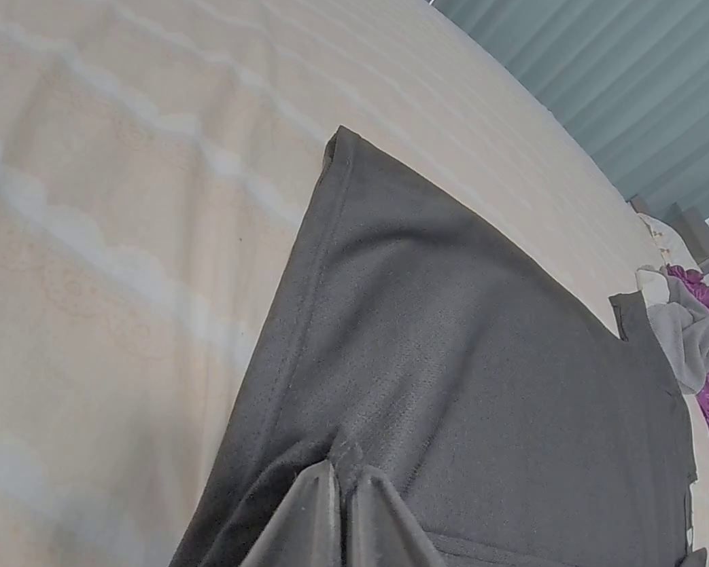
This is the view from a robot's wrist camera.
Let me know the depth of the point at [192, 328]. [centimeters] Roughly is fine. about 12 centimetres
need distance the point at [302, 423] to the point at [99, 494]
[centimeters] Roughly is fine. about 7 centimetres
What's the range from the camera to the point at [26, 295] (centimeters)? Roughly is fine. about 9 centimetres
